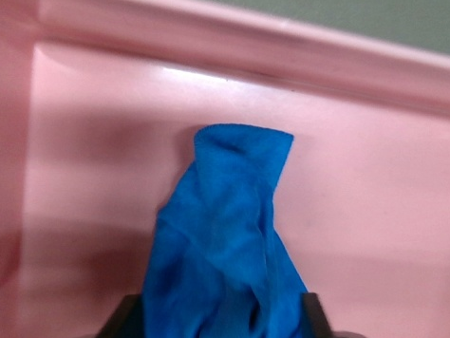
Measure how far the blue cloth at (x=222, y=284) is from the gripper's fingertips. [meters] The gap is 0.023 m.
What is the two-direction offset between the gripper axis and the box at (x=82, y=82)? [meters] You'd move 0.077 m to the left and 0.105 m up.
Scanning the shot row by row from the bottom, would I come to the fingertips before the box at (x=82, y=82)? Yes.
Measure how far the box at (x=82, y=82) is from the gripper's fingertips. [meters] The gap is 0.139 m.
